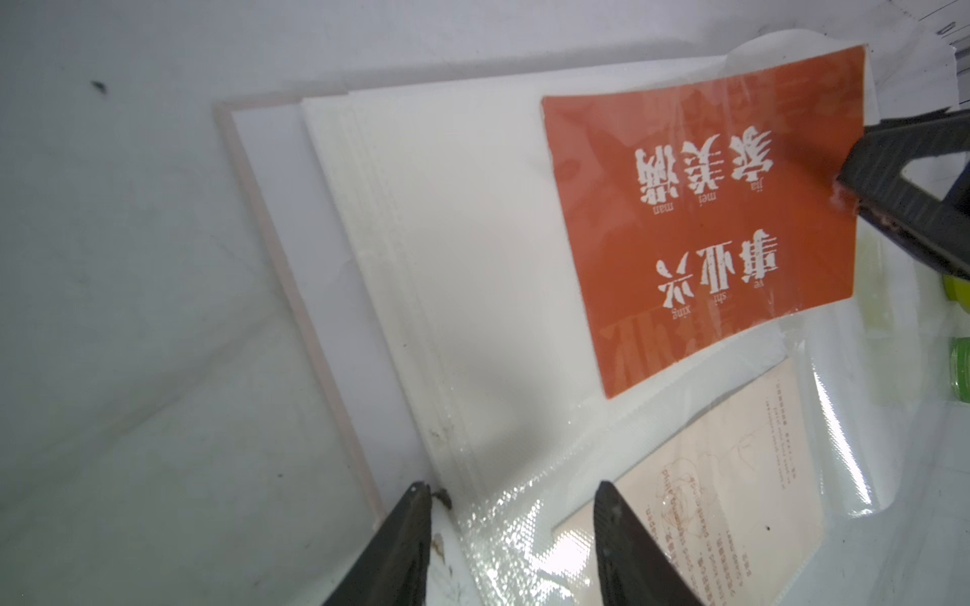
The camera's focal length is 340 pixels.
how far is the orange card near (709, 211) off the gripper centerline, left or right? Right: 8.3 cm.
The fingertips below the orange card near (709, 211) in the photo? Yes.
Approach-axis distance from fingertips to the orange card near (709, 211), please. 7.5 cm.
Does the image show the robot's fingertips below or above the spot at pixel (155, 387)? Below.
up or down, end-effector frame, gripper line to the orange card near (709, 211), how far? Up: 5.7 cm.
